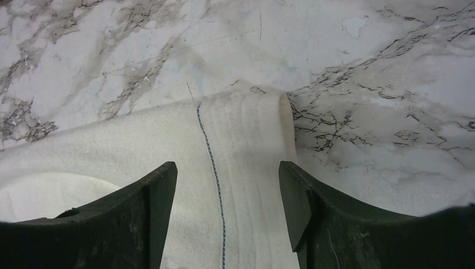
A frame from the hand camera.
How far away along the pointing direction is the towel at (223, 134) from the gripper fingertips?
Counting only the direction the gripper points, the towel at (223, 134) is ahead of the jaw tips by 5.0 centimetres.
